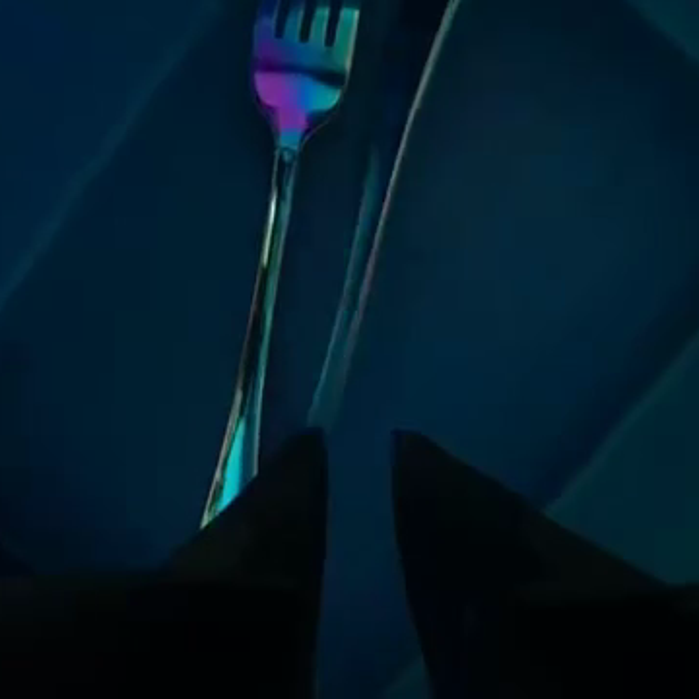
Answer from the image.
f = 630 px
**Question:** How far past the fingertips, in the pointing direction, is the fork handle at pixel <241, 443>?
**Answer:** 6.8 cm.

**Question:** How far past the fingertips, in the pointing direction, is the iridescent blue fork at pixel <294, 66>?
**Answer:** 7.7 cm.

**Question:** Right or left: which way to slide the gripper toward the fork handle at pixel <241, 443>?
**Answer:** Left.

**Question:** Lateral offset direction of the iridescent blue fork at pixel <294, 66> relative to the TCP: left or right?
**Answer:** Left.

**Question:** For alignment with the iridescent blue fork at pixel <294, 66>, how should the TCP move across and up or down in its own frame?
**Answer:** 1.6 cm to the left, then 7.0 cm up.

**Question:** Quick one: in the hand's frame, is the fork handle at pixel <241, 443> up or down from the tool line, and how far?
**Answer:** 3.2 cm down.

